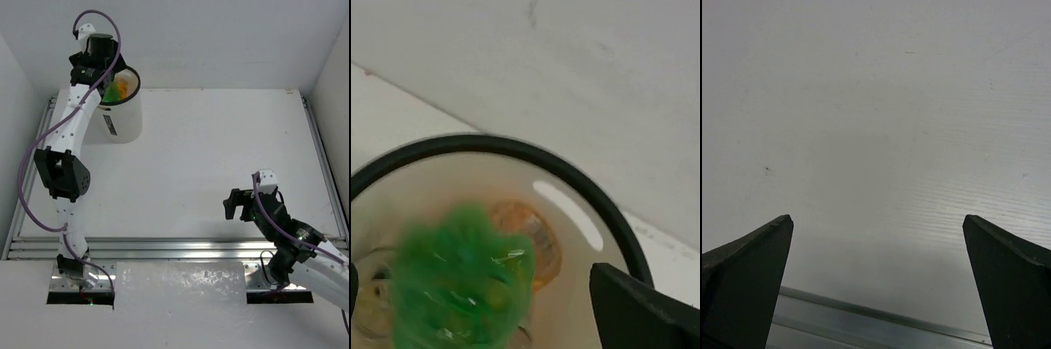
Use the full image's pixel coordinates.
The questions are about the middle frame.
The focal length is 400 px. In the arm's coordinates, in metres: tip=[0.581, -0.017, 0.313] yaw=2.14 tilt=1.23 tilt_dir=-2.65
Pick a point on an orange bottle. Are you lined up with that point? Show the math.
Orange bottle: at (532, 244)
Going straight down, the gripper lands at: (448, 299)
Offset right in the picture ~ 0.054 m
Offset up in the picture ~ 0.040 m
Picture right, in the arm's axes = (cos(yaw), sin(yaw)) = (cos(2.14), sin(2.14)) = (-0.539, 0.842)
Picture up, in the arm's axes = (-sin(yaw), cos(yaw)) = (-0.842, -0.539)
Move = offset right * picture right + offset up * picture up = 0.054 * (-0.539, 0.842) + 0.040 * (-0.842, -0.539) = (-0.063, 0.024) m
New position = tip + move = (0.581, -0.017) + (-0.063, 0.024) = (0.518, 0.007) m
Length of the move = sqrt((-0.063)**2 + 0.024**2) = 0.067 m
Lined up (within 0.02 m)? 0.067 >= 0.02, so no
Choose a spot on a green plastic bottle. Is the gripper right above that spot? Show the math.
Green plastic bottle: at (460, 304)
Going straight down, the gripper lands at: (448, 299)
Offset right in the picture ~ 0.006 m
Offset up in the picture ~ -0.002 m
Picture right, in the arm's axes = (cos(yaw), sin(yaw)) = (cos(2.14), sin(2.14)) = (-0.539, 0.842)
Picture up, in the arm's axes = (-sin(yaw), cos(yaw)) = (-0.842, -0.539)
Move = offset right * picture right + offset up * picture up = 0.006 * (-0.539, 0.842) + (-0.002) * (-0.842, -0.539) = (-0.002, 0.006) m
New position = tip + move = (0.581, -0.017) + (-0.002, 0.006) = (0.579, -0.011) m
Length of the move = sqrt((-0.002)**2 + 0.006**2) = 0.006 m
Lined up (within 0.02 m)? 0.006 < 0.02, so yes
